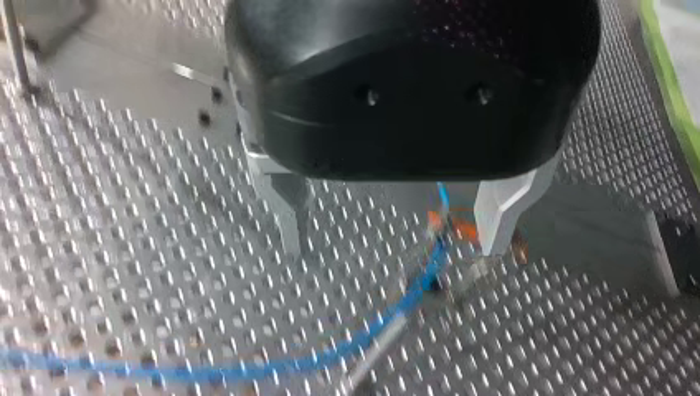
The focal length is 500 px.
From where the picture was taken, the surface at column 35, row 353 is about 26.9 cm away.
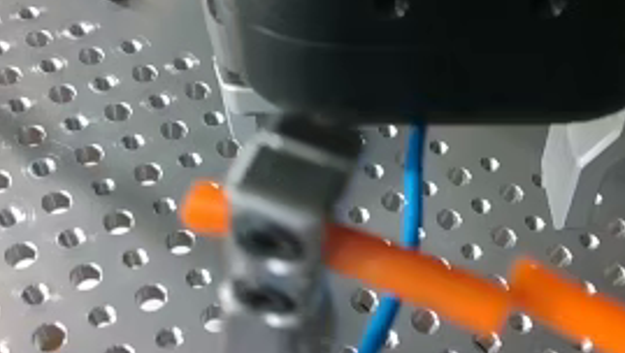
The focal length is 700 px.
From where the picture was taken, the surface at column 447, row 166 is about 25.3 cm away.
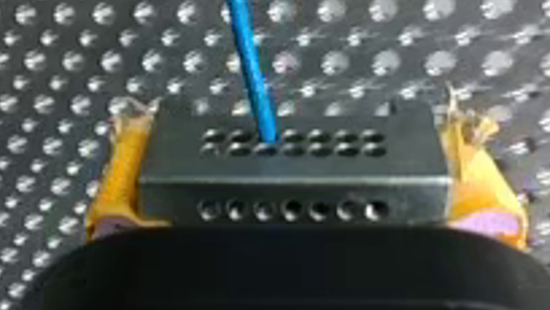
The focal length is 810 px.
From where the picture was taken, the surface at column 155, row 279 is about 8.1 cm away.
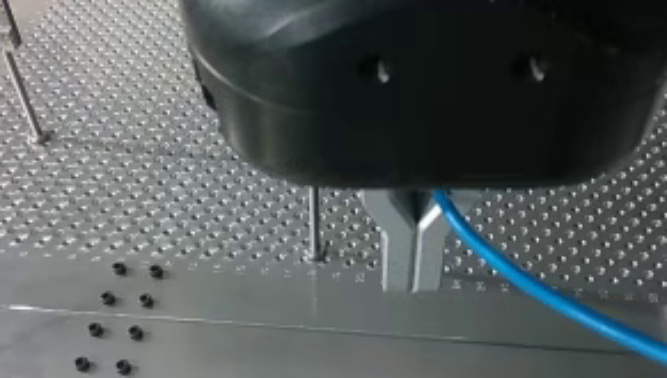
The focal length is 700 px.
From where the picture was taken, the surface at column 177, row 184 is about 65.0 cm away.
